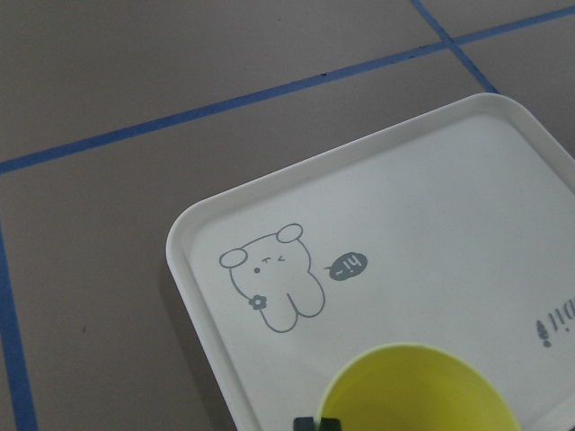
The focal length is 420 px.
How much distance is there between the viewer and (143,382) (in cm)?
23.2

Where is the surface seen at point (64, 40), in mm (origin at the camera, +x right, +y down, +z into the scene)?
(-186, -148, 347)

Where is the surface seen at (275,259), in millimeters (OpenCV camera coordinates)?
(-8, 27, 273)

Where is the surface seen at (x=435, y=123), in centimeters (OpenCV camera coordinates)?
(12.0, -7.7, 33.9)

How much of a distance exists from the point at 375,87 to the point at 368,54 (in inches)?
1.58

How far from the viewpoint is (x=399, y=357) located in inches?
8.35

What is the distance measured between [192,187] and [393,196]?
0.14 meters

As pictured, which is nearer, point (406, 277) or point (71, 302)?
point (71, 302)

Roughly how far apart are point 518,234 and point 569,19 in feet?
0.94

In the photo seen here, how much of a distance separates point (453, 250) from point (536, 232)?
0.07 m

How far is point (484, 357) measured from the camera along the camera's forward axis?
0.26 meters

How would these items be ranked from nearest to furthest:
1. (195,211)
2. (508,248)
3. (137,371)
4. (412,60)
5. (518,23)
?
(137,371) < (195,211) < (508,248) < (412,60) < (518,23)

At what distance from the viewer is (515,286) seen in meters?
0.28

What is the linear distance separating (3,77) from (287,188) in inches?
9.42

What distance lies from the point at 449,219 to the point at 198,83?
0.22m

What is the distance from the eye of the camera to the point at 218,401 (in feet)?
0.76

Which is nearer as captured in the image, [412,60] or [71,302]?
[71,302]

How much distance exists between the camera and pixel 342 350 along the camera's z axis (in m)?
0.25

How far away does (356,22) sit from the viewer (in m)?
0.39

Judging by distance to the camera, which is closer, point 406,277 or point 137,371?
point 137,371

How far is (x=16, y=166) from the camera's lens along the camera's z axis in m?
0.29

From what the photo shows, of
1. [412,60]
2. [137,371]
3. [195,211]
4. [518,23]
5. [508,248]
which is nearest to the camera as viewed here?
[137,371]

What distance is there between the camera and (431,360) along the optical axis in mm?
210
